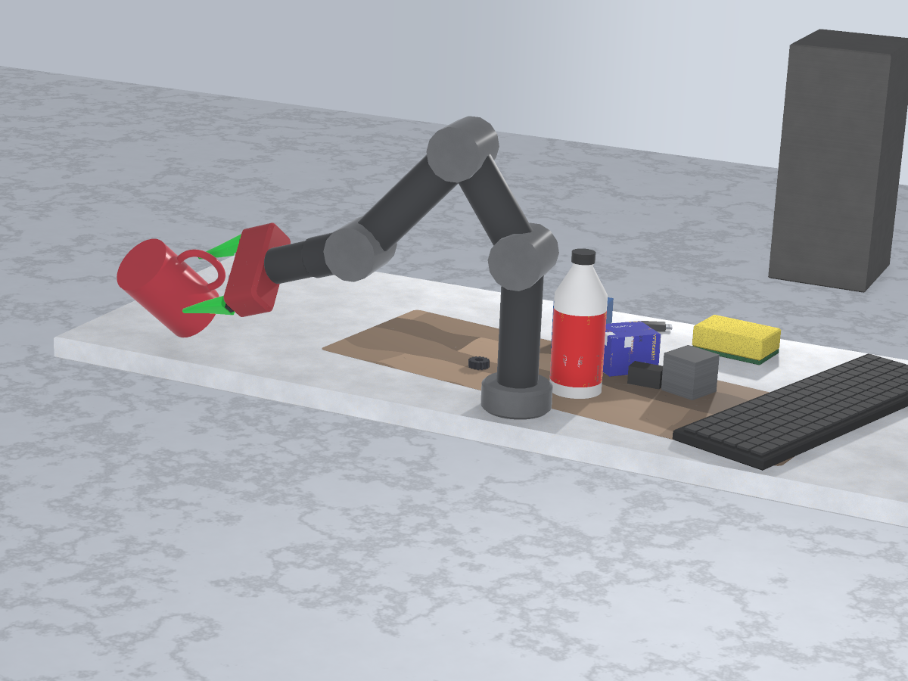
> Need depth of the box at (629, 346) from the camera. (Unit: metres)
2.5 metres
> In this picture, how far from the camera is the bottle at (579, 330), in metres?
2.4 metres
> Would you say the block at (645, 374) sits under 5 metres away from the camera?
yep
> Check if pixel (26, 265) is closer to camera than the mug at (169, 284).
nope
